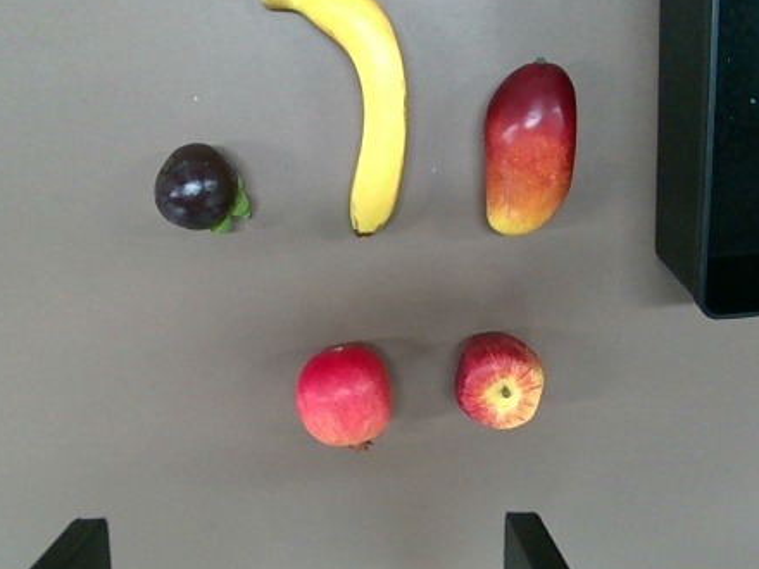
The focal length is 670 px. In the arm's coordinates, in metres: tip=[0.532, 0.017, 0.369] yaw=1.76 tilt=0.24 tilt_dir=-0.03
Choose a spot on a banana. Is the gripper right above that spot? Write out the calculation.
Banana: pixel (338, 7)
Spot straight below the gripper: (362, 215)
Error right in the picture ≈ -0.014 m
Error up in the picture ≈ 0.142 m
Picture right, in the arm's axes = (cos(yaw), sin(yaw)) = (cos(1.76), sin(1.76)) = (-0.188, 0.982)
Picture up, in the arm's axes = (-sin(yaw), cos(yaw)) = (-0.982, -0.188)
Move = error right * picture right + error up * picture up = -0.014 * (-0.188, 0.982) + 0.142 * (-0.982, -0.188) = (-0.137, -0.040) m
Target = tip + move = (0.532, 0.017) + (-0.137, -0.040) = (0.395, -0.023) m
Distance to move = sqrt((-0.137)^2 + (-0.040)^2) = 0.143 m
Lined up (within 0.02 m)? 0.143 >= 0.02, so no
